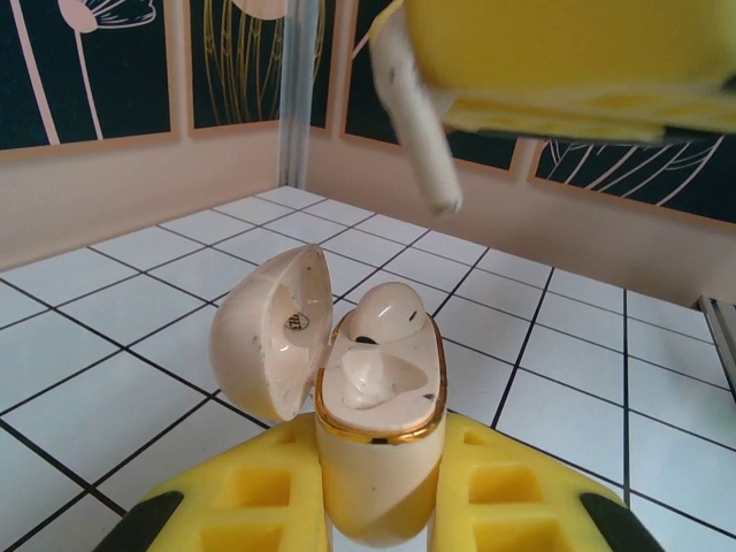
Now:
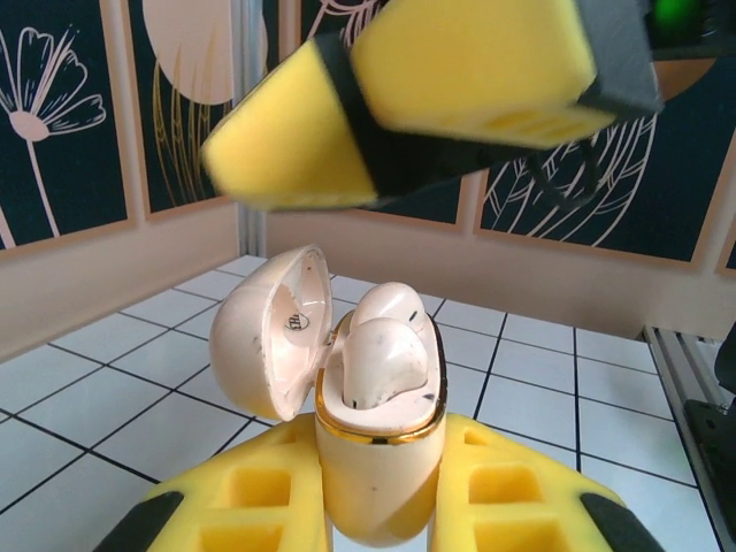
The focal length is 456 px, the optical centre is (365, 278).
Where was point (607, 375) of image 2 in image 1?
[660, 340]
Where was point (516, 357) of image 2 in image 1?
[563, 311]
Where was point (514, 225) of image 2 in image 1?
[573, 176]
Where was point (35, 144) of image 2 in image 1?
[82, 36]
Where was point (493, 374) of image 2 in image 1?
[538, 324]
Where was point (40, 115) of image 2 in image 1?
[89, 4]
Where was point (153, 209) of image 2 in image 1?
[197, 125]
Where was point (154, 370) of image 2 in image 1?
[191, 283]
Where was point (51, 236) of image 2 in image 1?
[94, 138]
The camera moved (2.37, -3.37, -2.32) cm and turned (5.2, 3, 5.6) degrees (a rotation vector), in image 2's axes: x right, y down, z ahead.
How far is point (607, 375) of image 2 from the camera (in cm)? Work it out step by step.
Same point in image 1: (660, 340)
Lens distortion: small
With the camera's turn undone = (660, 340) rotated by (-5.2, -3, -5.6) degrees = (637, 352)
Parallax in x = 637 − 607 = 30 px
Pixels from centre = 637 − 365 = 272 px
Depth = (focal length × move right − pixels from centre × move ahead) ÷ parallax = (456 × 2.37 − 272 × (-2.32)) ÷ 30 = (1080.72 − (-631.04)) ÷ 30 = 1711.76 ÷ 30 = 57.1 cm
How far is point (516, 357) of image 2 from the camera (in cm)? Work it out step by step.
Same point in image 1: (563, 311)
Lens distortion: small
With the camera's turn undone = (563, 311) rotated by (-5.2, -3, -5.6) degrees = (541, 334)
Parallax in x = 541 − 516 = 25 px
Pixels from centre = 541 − 365 = 176 px
Depth = (focal length × move right − pixels from centre × move ahead) ÷ parallax = (456 × 2.37 − 176 × (-2.32)) ÷ 25 = (1080.72 − (-408.32)) ÷ 25 = 1489.04 ÷ 25 = 59.6 cm
